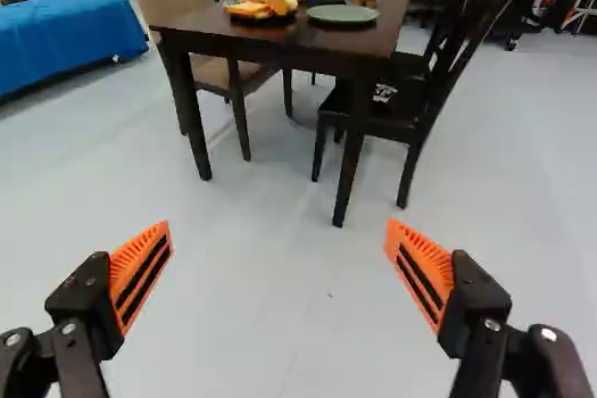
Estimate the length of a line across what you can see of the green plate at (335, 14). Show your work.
True span ~ 24.5 cm
Edge pixels: (308, 14), (378, 14)
Apparent span = 378 - 308 = 70 px
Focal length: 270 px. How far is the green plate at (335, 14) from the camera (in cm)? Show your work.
Depth = focal length * true span / apparent span = 270 * 24.5 / 70 = 94.5 cm
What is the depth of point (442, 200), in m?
1.22
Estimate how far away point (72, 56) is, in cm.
205.4
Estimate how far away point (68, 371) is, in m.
0.09
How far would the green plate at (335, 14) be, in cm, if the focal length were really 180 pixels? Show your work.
Depth = focal length * true span / apparent span = 180 * 24.5 / 70 = 63.0 cm
